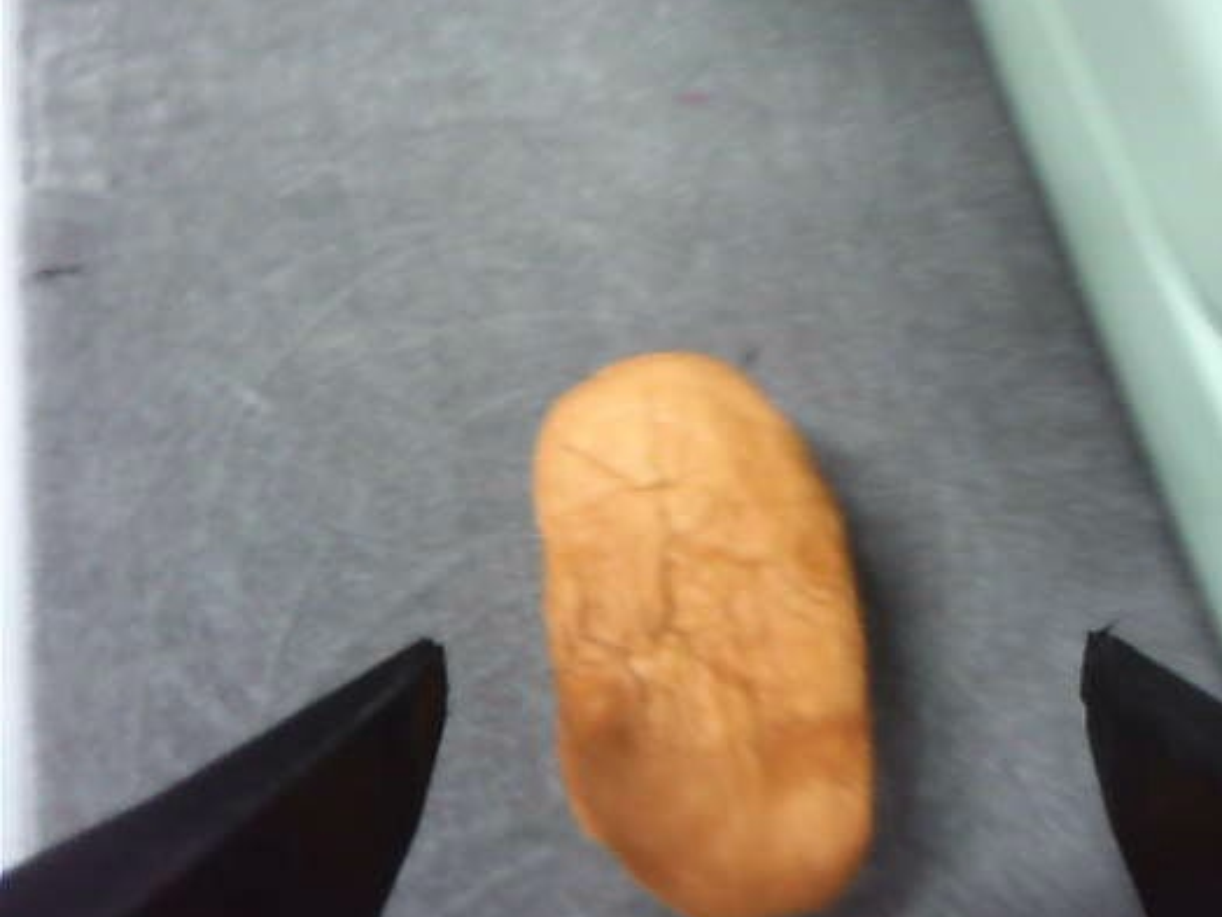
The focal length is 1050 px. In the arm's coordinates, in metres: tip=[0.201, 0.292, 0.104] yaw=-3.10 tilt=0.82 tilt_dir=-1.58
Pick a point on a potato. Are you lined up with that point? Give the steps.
Potato: at (707, 633)
Where the gripper would land if lowered straight down: (755, 722)
Gap right in the image ≈ -0.007 m
Gap up in the image ≈ 0.012 m
Image right, in the arm's axes = (cos(yaw), sin(yaw)) = (cos(-3.10), sin(-3.10)) = (-0.999, -0.042)
Image up, in the arm's axes = (-sin(yaw), cos(yaw)) = (0.042, -0.999)
Move = gap right × image right + gap up × image up = -0.007 × (-0.999, -0.042) + 0.012 × (0.042, -0.999) = (0.007, -0.012) m
Goal = tip + move = (0.201, 0.292) + (0.007, -0.012) = (0.208, 0.280) m
Length of the move = √(0.007² + (-0.012)²) = 0.014 m
Lined up (within 0.02 m)? 0.014 < 0.02, so yes
